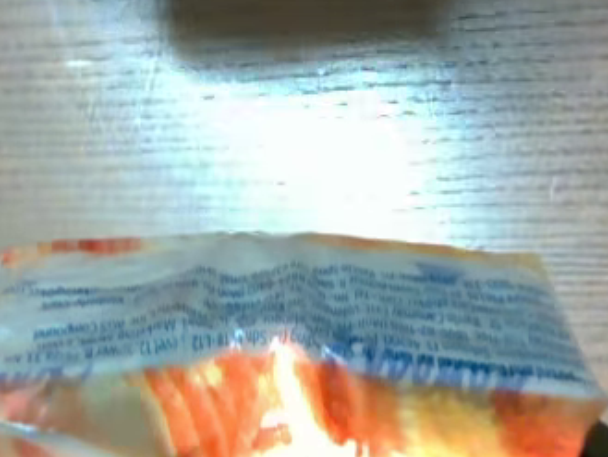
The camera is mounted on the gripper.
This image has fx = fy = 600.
What movement along the gripper's own three axes takes its tips to the orange snack packet?
Answer:
0.004 meters to the left, 0.031 meters up and 0.028 meters back.
